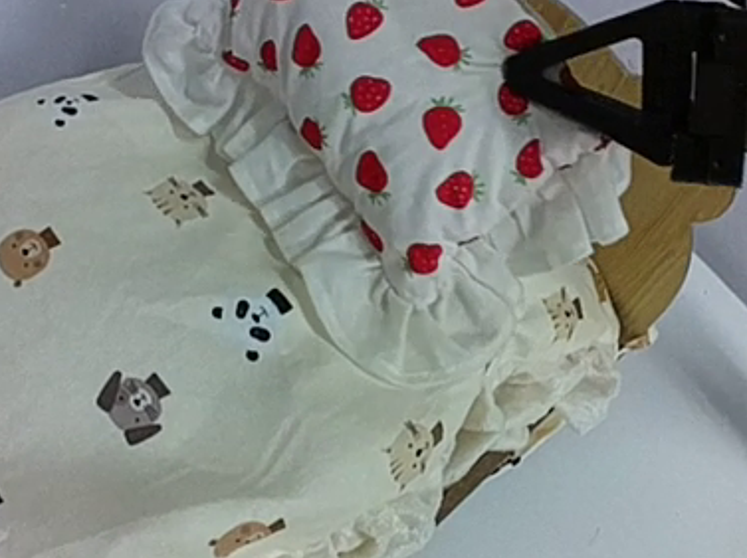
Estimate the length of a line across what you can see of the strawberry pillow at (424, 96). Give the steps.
Actual size ≈ 15.8 cm
Edge pixels: (262, 210), (535, 20)
Apparent size = √((535 − 262)² + (210 − 20)²) = 333 px
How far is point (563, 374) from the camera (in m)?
0.382
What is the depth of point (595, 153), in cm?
29.1
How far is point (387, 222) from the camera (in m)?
0.292
